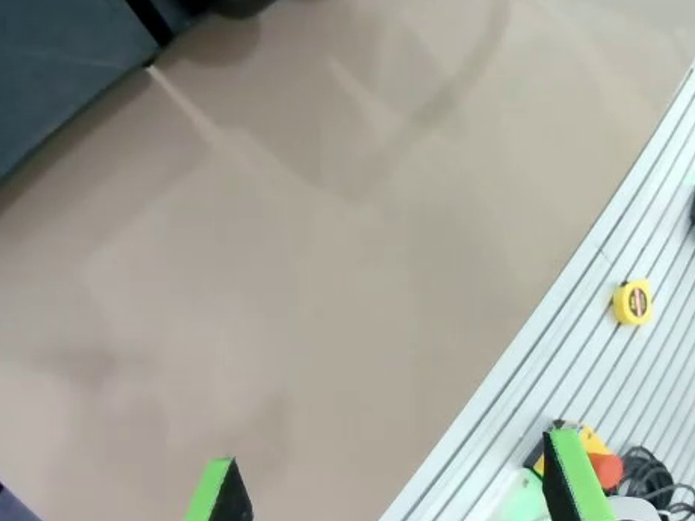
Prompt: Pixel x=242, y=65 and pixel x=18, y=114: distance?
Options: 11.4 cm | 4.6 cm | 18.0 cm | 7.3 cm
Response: 18.0 cm

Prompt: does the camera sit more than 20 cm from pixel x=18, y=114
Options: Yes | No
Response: Yes

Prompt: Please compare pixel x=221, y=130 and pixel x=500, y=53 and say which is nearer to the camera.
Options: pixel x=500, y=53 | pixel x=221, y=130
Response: pixel x=221, y=130

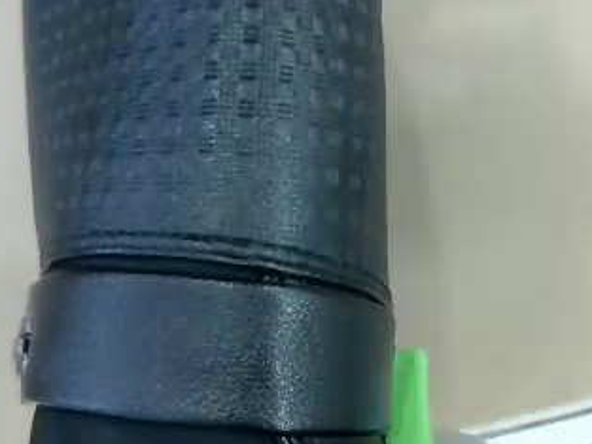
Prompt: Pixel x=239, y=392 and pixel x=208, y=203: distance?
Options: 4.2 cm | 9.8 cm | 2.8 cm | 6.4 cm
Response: 2.8 cm

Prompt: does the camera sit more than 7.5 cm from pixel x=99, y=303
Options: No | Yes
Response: Yes

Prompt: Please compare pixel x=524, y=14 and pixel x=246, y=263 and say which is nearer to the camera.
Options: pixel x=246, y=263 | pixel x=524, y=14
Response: pixel x=246, y=263

